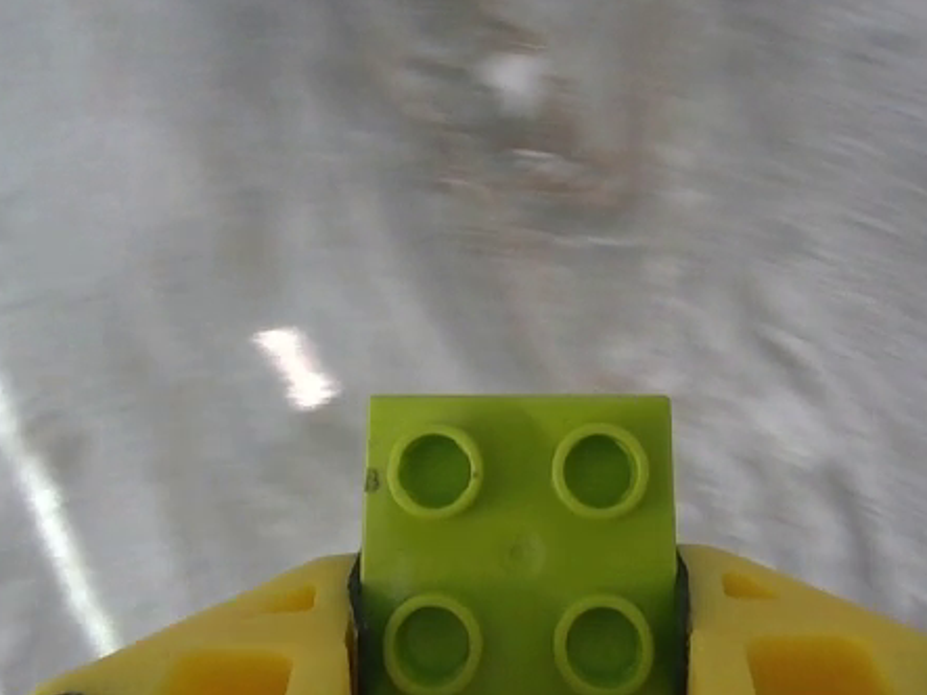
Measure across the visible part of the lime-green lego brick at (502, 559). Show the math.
Actual size ≈ 3.2 cm
Edges: (363, 559), (674, 559)
Size in the image = 674 − 363 = 311 px
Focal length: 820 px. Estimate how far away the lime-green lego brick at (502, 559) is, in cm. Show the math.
Depth = focal length × actual size ÷ size in the image = 820 × 3.2 ÷ 311 = 8.4 cm
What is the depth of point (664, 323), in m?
0.235
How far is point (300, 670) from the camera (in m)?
0.067
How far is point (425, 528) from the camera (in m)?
0.084
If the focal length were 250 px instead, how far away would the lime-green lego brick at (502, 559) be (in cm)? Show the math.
Depth = focal length × actual size ÷ size in the image = 250 × 3.2 ÷ 311 = 2.6 cm
